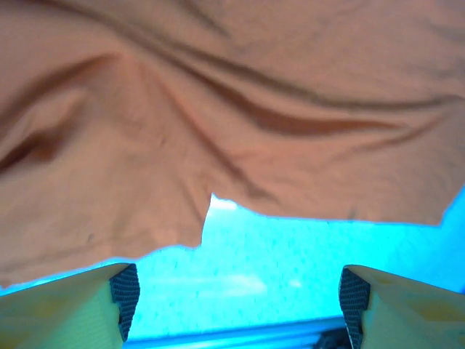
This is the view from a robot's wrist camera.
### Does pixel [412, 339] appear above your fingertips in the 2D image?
no

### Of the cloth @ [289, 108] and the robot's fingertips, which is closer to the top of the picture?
the cloth @ [289, 108]

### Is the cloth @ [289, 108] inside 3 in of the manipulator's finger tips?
no

